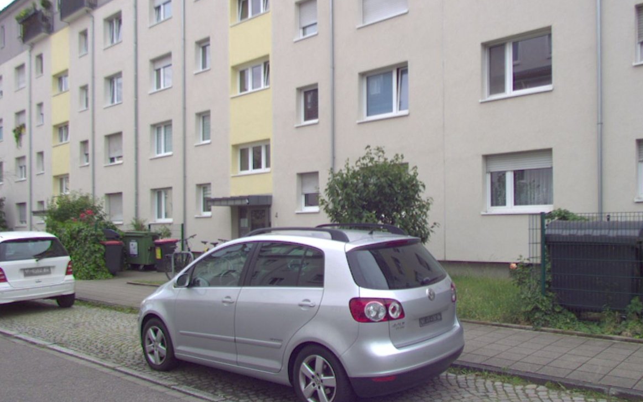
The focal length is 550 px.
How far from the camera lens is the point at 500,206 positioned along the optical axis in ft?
44.9

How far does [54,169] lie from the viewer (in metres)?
31.1

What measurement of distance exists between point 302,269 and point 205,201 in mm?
14985

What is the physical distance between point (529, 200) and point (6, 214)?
111 feet

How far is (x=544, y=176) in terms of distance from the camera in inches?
510

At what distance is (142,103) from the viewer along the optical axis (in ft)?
81.3

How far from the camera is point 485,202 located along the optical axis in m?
13.5

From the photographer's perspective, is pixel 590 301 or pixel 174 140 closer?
pixel 590 301

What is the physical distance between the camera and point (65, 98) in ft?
99.3

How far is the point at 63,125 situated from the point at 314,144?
19241 mm

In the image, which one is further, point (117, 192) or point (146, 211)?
point (117, 192)

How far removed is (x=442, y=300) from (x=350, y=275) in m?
0.96

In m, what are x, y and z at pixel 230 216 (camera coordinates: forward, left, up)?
(20.29, 3.31, -0.54)

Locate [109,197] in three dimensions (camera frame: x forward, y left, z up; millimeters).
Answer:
(27081, 10169, 130)

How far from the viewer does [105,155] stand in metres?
27.3

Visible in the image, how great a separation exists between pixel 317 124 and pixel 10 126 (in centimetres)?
2681

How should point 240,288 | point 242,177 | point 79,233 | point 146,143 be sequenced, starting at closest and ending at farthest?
point 240,288
point 79,233
point 242,177
point 146,143

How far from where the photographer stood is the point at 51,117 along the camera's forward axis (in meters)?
31.4

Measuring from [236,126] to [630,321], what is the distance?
15650 millimetres

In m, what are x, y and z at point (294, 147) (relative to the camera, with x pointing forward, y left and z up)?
(18.02, 0.84, 1.70)

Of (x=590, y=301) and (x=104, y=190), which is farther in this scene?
(x=104, y=190)

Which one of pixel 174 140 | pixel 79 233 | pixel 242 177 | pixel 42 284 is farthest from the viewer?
pixel 174 140

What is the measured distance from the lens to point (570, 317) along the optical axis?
722cm
